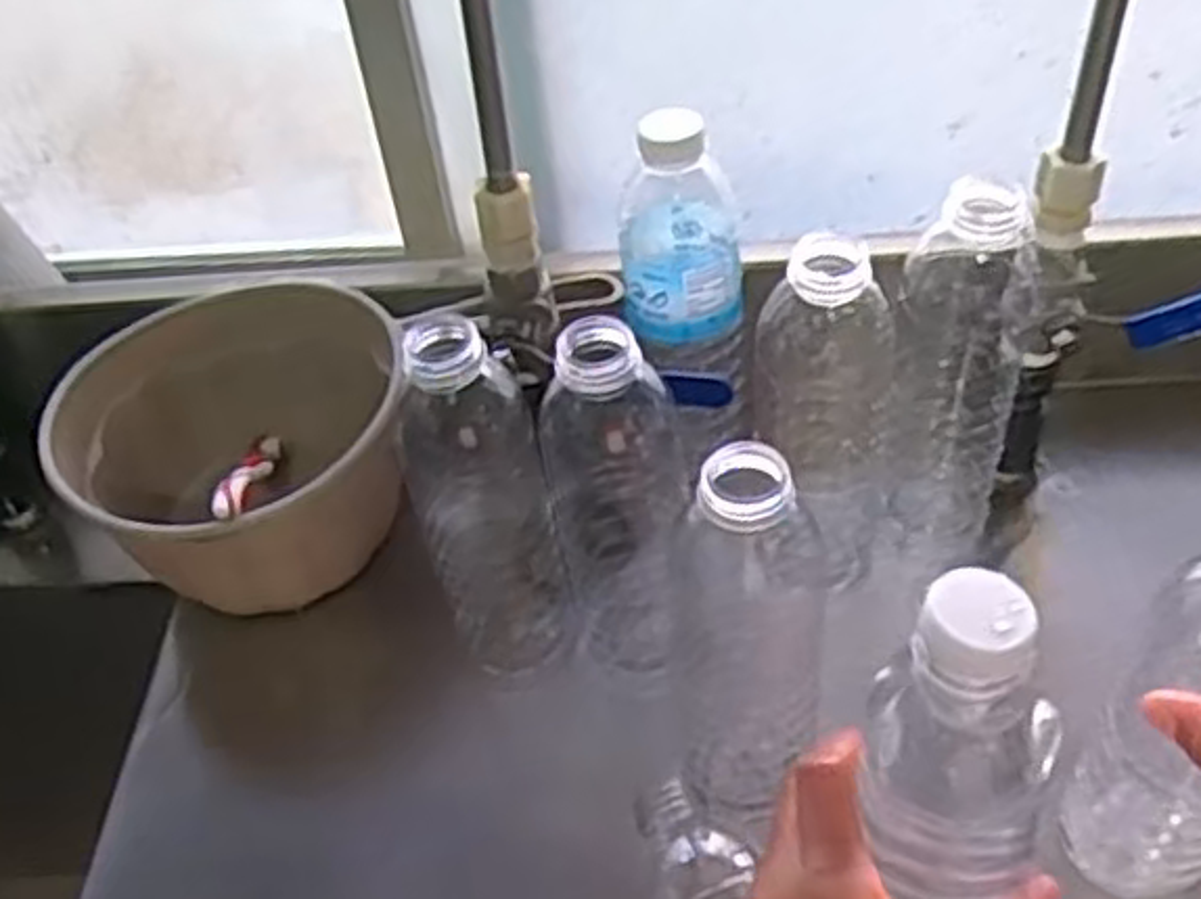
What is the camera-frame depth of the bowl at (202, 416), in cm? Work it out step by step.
Edge pixels: (36, 448), (398, 448)
Physical span parallel to the image plane ≈ 19.3 cm
Span in the image = 398 − 36 = 362 px
Focal length ≈ 1250 px
Distance = focal length × physical span ÷ span in the image = 1250 × 19.3 ÷ 362 = 66.6 cm
